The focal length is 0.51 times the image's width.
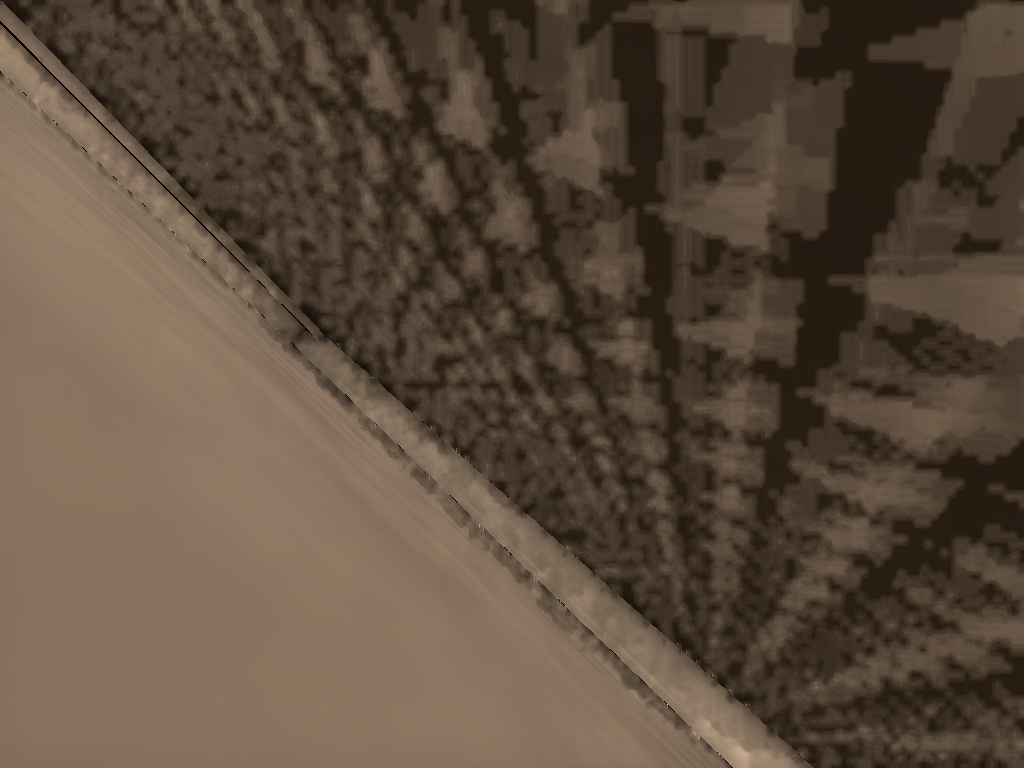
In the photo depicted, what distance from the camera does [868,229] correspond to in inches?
3.82

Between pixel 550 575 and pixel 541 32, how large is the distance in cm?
128.6

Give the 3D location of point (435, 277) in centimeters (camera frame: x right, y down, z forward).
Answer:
(-4.6, -6.4, 32.5)

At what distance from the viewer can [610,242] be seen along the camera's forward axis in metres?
0.160

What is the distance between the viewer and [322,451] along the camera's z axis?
15.4 cm

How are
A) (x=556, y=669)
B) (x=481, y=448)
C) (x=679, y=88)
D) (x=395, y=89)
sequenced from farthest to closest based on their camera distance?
(x=481, y=448) → (x=395, y=89) → (x=556, y=669) → (x=679, y=88)

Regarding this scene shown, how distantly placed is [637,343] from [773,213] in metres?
0.091

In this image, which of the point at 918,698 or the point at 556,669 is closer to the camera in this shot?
the point at 556,669

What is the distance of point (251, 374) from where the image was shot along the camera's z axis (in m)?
0.173

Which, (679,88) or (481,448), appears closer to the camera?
(679,88)

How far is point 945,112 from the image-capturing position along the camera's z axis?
0.075 metres

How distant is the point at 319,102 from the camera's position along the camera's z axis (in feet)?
0.800

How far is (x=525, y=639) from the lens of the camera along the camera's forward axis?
0.162 meters

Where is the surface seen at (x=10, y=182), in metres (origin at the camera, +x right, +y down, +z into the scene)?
(-0.108, -0.043, 0.117)

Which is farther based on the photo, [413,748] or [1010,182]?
[1010,182]

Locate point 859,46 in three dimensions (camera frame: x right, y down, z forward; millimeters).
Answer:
(49, -48, 77)

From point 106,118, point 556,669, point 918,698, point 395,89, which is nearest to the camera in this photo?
point 556,669

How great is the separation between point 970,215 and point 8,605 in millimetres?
115

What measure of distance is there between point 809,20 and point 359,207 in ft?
0.949

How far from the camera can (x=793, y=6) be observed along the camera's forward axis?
7.9 centimetres

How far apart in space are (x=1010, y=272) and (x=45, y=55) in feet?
5.292

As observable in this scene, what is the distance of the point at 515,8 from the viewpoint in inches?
4.62

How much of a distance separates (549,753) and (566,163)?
13.2 centimetres
